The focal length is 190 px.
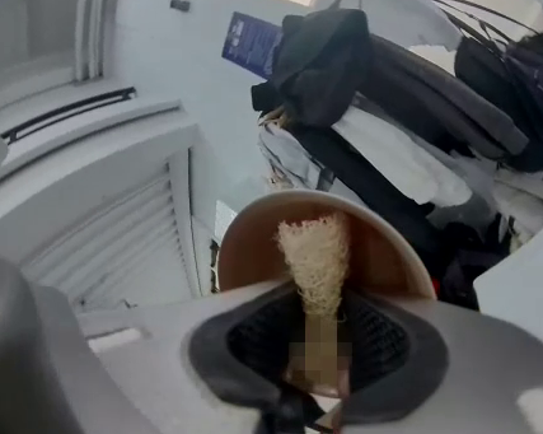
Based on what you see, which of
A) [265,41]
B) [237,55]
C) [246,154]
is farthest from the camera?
[246,154]

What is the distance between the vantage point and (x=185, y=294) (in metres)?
4.74

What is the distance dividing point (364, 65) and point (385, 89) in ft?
0.33

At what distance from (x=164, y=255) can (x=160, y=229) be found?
63.7 centimetres

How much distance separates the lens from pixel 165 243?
288.7 centimetres

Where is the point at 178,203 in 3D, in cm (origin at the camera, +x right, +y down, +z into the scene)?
(-116.4, -14.8, 240.1)

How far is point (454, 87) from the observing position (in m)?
0.26

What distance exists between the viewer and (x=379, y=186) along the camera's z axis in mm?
538

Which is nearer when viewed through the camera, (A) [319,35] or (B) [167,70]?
(A) [319,35]

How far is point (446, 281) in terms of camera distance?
1.861 feet

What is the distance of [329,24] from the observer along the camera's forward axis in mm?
335

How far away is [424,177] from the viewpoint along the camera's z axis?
399 millimetres

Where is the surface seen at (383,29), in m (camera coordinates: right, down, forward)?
(0.332, -0.619, 0.371)

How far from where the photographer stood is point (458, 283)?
20.70 inches

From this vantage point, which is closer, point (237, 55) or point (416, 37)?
point (416, 37)

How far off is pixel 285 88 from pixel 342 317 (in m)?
0.55

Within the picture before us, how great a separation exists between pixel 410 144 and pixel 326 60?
329mm

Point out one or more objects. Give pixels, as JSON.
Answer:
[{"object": "scrubber", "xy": [312, 250]}]
